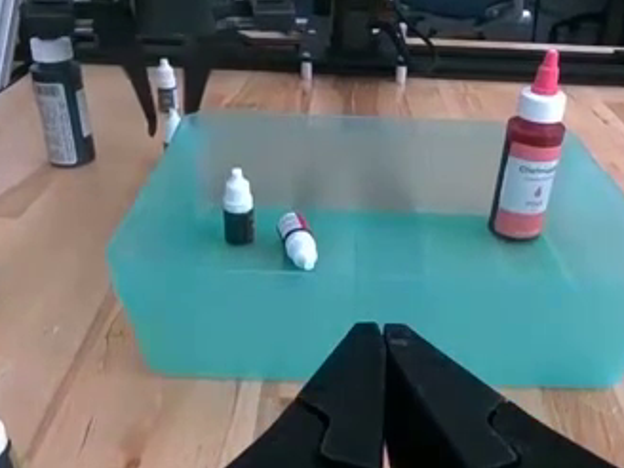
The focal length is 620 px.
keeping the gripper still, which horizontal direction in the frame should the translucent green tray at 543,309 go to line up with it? Left
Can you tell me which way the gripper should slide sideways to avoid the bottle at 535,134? Left
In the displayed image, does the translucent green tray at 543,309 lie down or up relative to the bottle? Down
